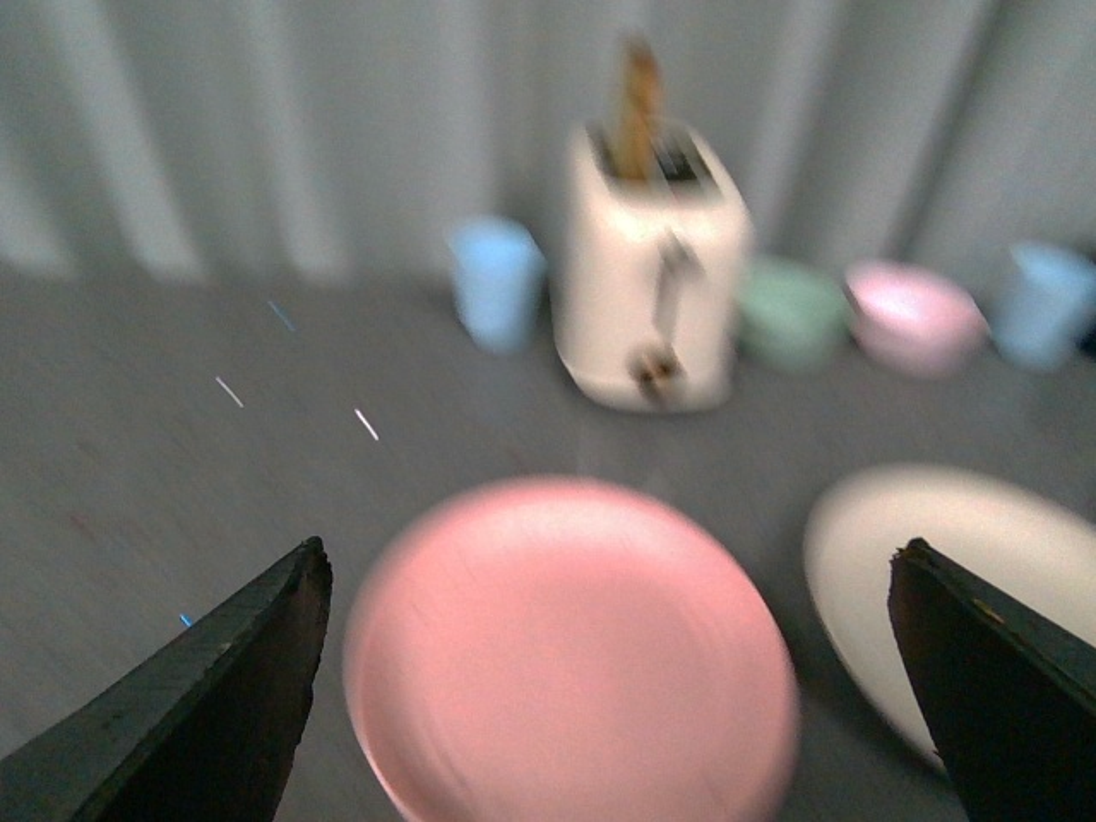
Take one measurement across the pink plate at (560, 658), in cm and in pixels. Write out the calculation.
True span ≈ 22.8 cm
Edge pixels: (345, 649), (785, 649)
Span in the image = 785 − 345 = 440 px
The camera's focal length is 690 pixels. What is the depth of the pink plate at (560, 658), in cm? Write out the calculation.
Distance = focal length × true span ÷ span in the image = 690 × 22.8 ÷ 440 = 35.8 cm
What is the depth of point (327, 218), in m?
0.698
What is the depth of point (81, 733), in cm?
6.3
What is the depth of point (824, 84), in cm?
63.3
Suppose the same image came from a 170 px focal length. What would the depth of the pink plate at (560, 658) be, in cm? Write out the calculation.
Distance = focal length × true span ÷ span in the image = 170 × 22.8 ÷ 440 = 8.8 cm
